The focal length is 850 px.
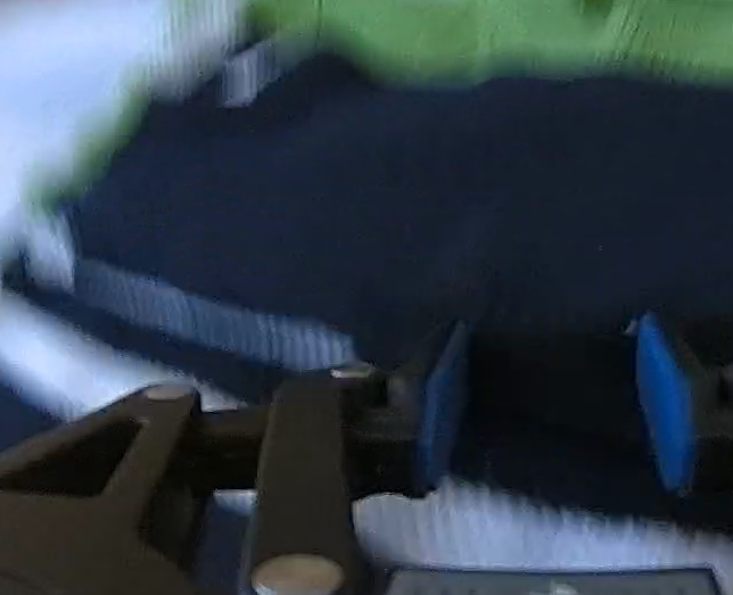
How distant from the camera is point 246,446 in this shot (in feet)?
0.308

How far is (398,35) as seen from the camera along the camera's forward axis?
30.1cm

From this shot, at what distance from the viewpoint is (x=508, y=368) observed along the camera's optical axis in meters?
0.142

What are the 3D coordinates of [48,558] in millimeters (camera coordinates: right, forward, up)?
(-27, 66, -22)

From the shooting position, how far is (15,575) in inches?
2.48

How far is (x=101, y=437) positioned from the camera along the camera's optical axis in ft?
0.295

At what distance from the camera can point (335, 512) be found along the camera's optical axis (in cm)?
7.4

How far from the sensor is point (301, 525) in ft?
0.238

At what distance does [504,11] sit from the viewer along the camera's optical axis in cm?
28.6

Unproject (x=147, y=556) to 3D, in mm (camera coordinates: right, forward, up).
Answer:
(-19, 67, -21)

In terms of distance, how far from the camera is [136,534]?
70 millimetres
